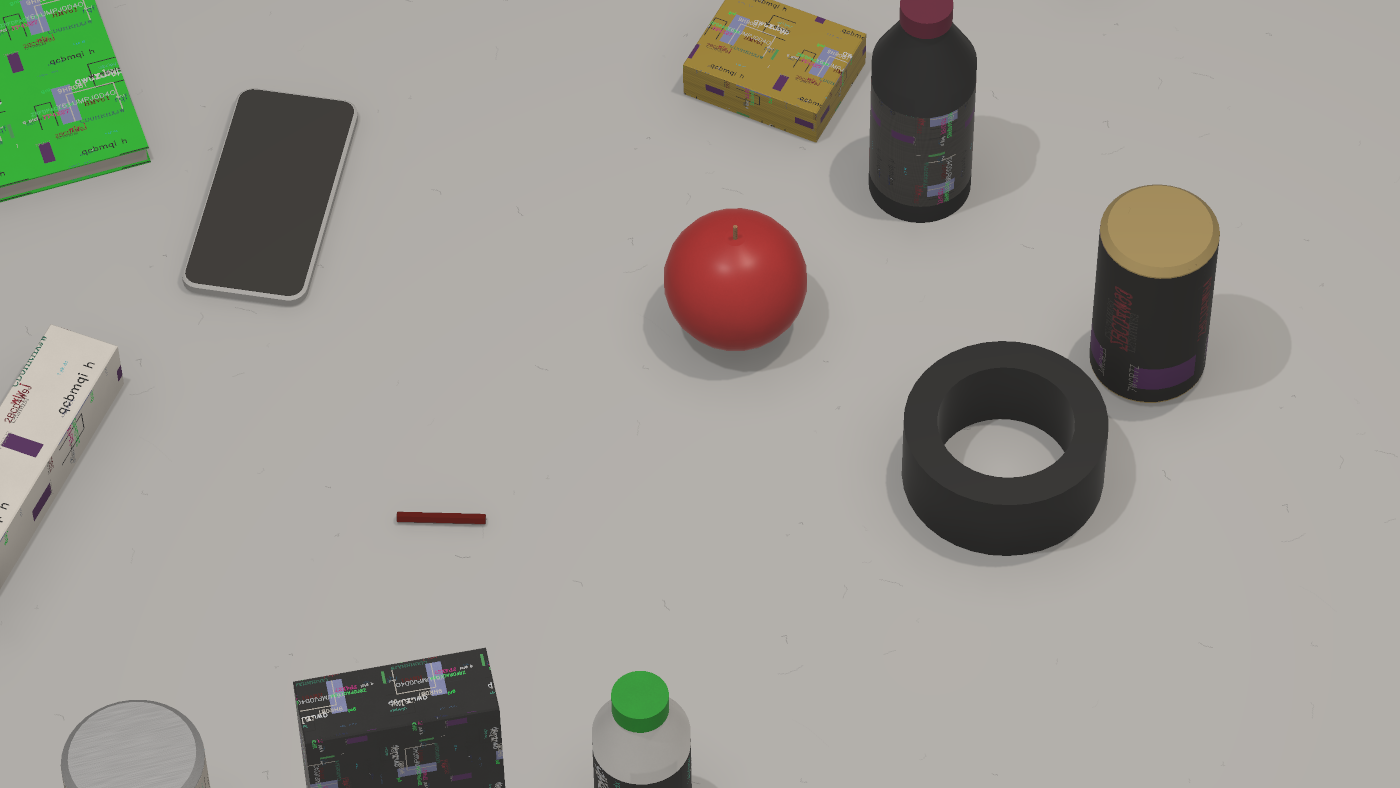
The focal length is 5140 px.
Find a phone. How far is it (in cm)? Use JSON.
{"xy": [270, 197], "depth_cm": 299.5}
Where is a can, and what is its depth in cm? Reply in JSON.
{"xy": [1153, 293], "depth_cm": 282.5}
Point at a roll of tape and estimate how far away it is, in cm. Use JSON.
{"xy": [1007, 395], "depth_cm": 288.5}
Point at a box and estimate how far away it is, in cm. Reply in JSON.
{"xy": [775, 65], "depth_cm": 302.6}
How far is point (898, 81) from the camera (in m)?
2.902
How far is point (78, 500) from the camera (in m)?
2.875
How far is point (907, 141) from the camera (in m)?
2.933
